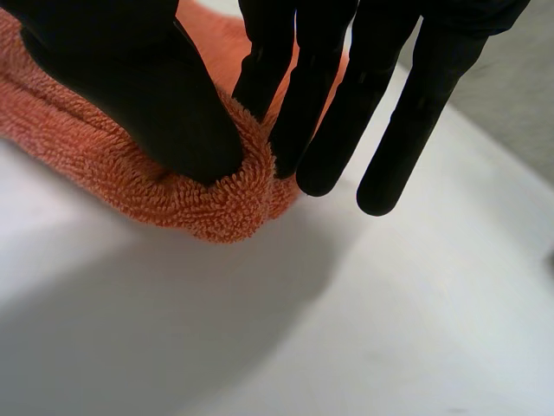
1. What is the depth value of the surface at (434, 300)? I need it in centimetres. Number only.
19.6
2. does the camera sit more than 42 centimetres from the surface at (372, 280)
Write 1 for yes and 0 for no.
0
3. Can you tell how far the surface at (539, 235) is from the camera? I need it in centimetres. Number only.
35.7
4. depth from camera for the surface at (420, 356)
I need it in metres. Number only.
0.162
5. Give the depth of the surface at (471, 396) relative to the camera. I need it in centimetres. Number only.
15.9
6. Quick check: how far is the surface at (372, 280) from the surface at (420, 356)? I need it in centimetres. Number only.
4.2
